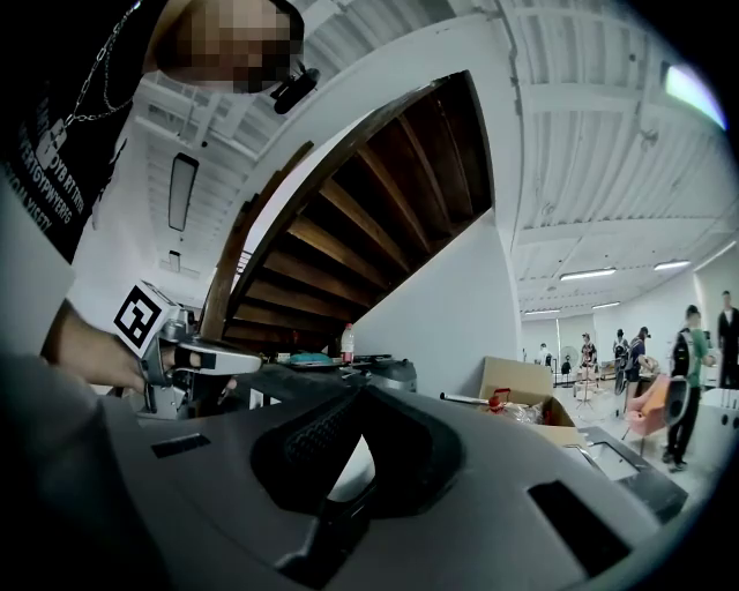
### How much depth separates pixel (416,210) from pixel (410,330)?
Close to 0.37 meters.

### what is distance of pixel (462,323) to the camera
Close to 1.44 meters.

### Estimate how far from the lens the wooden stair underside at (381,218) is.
It's about 1.21 meters away.

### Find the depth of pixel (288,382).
It's roughly 0.53 meters from the lens.

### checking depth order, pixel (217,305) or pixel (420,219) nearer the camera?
Pixel (217,305) is closer to the camera.

